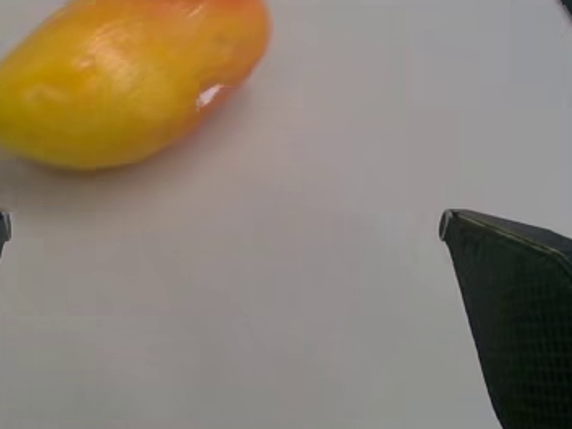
pixel <4, 70> depth (centimetres) = 17.9
distance camera to the mango at <122, 62> (centimetres) = 18.8
camera-to-pixel <554, 261> distance (centimetres) = 7.9
